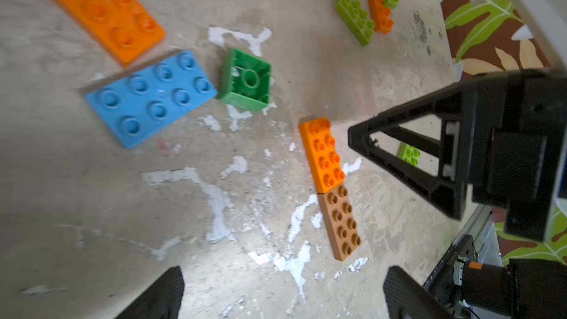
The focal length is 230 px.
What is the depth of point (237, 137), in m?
0.17
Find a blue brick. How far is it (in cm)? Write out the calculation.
Location: (140, 103)
Edge pixels: (106, 123), (199, 64)
Size in the image = √((199 − 106)² + (123 − 64)²) = 110 px
Actual size ≈ 6.3 cm
Distance from the camera = focal length × actual size / size in the image = 230 × 6.3 / 110 = 13.2 cm
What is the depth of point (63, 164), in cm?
11.4
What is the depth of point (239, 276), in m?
0.16
